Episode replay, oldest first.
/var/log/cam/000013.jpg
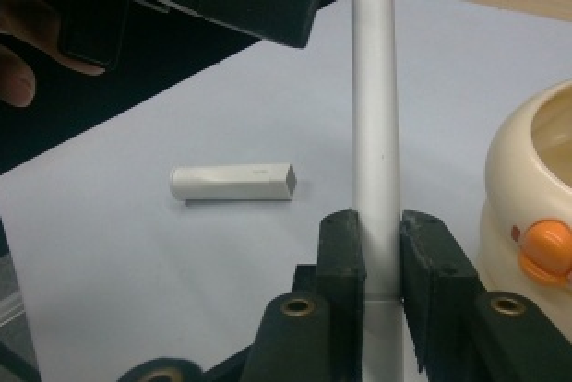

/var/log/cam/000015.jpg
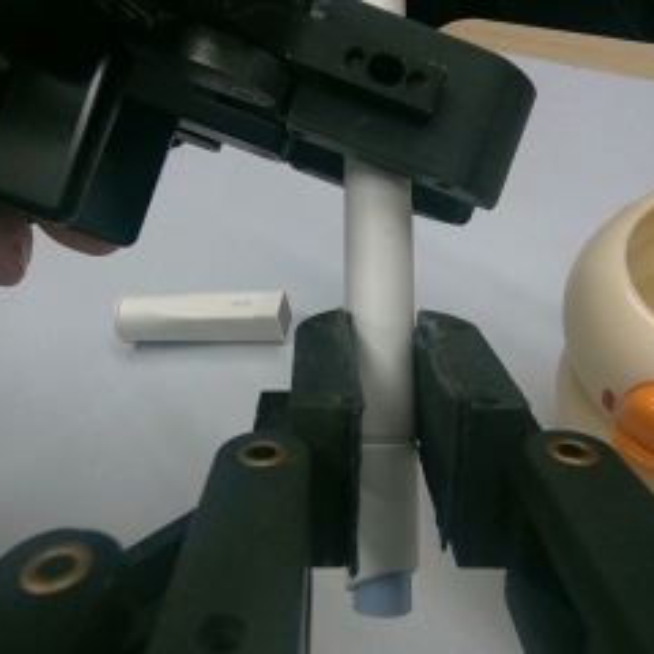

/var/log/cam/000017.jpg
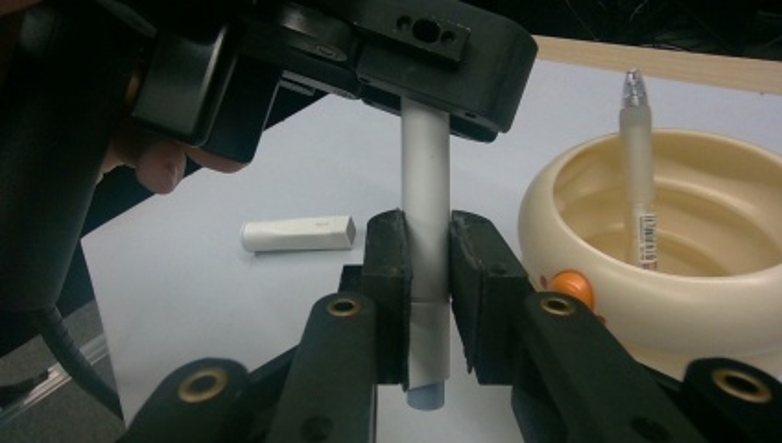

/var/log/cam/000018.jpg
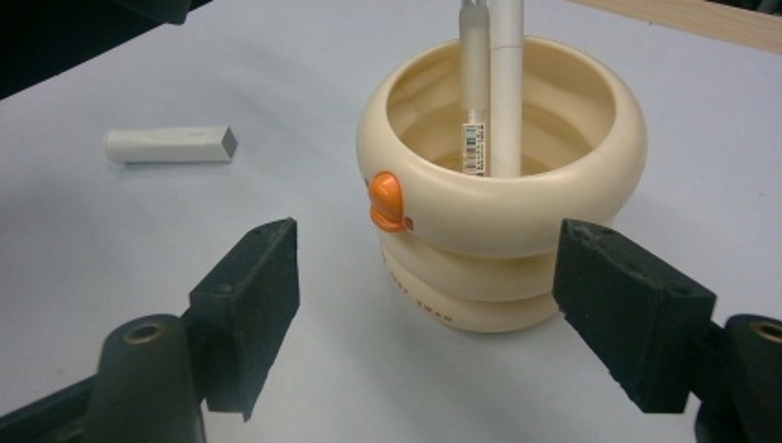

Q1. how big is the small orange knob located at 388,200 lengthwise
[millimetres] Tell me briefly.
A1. close to 20 millimeters

